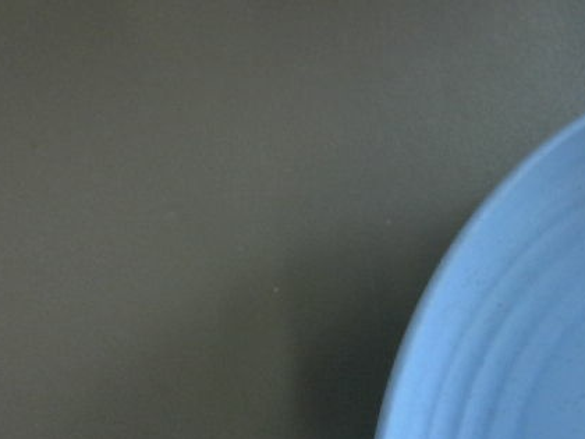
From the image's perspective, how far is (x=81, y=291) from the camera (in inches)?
6.71

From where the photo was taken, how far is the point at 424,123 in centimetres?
18.2

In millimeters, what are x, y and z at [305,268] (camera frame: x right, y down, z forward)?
(4, 13, 174)

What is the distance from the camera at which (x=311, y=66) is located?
0.597 ft

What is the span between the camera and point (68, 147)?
175mm

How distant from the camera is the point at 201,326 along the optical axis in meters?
0.171

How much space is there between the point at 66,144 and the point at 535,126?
5.10 inches

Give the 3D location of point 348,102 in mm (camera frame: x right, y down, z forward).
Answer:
(16, -33, 181)

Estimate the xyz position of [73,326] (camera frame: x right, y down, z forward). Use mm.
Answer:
(-56, 27, 169)

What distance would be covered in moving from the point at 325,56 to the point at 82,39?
65 mm

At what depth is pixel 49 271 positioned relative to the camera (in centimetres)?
17.1

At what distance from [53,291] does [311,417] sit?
2.91 inches

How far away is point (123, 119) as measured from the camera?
0.580 ft

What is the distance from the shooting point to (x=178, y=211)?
0.573 ft

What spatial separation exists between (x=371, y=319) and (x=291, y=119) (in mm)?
59

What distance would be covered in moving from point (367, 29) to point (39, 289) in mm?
112

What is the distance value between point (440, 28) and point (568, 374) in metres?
0.104

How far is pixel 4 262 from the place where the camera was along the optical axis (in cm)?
17.0
